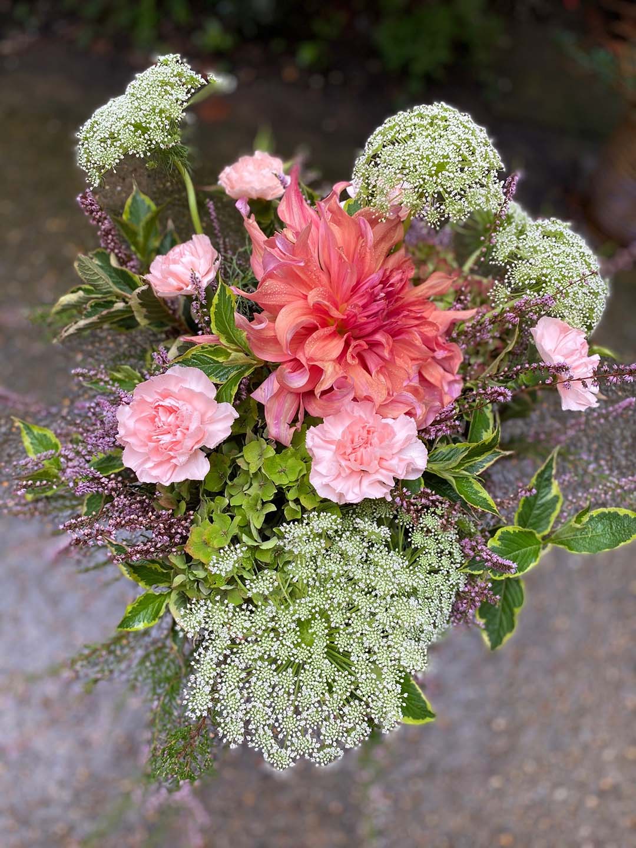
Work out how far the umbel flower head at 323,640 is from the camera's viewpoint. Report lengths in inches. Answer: 24.6 in
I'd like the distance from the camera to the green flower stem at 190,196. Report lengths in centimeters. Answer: 71.3 cm
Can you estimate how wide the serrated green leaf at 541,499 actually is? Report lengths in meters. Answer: 0.025 m
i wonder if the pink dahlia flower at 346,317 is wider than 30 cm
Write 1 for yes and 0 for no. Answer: 0
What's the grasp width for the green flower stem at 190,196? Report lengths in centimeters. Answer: 0.6 cm
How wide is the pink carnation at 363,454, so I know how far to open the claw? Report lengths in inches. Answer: 2.4 in
